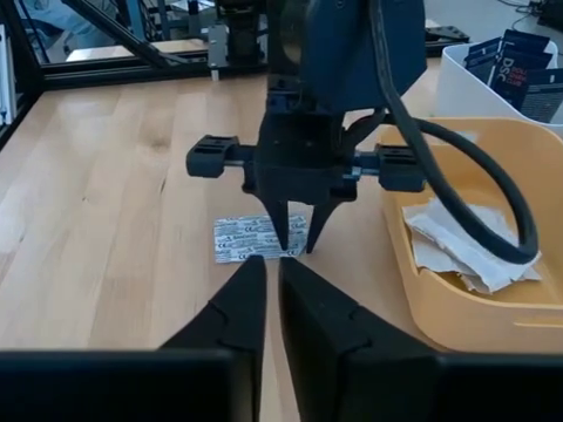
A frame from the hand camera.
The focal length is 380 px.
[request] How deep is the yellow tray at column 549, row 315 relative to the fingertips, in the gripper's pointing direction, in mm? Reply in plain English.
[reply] Counting only the direction the gripper points, the yellow tray at column 549, row 315 is ahead of the jaw tips by 80 millimeters.
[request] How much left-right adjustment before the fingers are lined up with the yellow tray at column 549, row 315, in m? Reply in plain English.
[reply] Laterally, the yellow tray at column 549, row 315 lies away from the gripper tips by 0.162 meters right.
